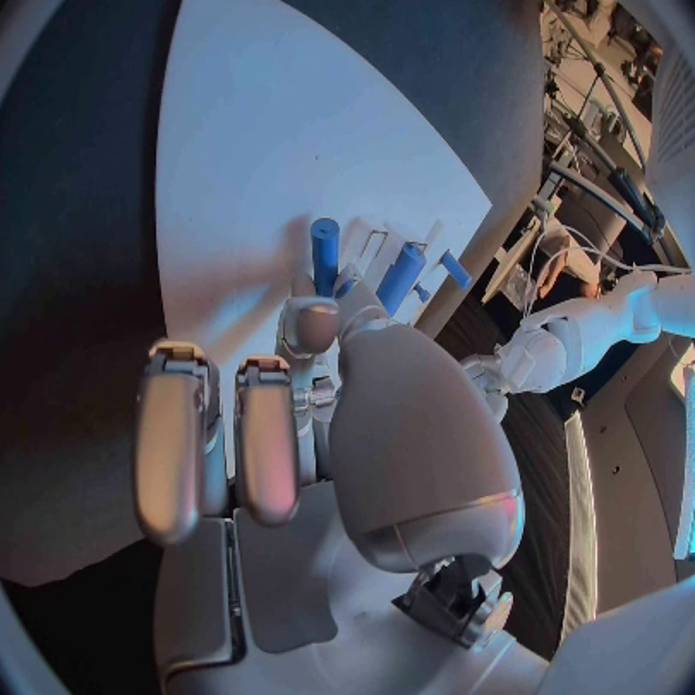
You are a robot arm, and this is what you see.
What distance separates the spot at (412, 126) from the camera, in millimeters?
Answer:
111mm.
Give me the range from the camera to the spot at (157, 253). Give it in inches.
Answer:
The depth is 2.9in.
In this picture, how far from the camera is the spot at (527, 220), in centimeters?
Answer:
Maybe 120.5cm.
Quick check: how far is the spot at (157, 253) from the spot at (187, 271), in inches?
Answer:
About 0.6in apart.
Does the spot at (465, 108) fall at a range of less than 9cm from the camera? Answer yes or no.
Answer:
No.
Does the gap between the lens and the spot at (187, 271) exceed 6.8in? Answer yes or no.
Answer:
No.
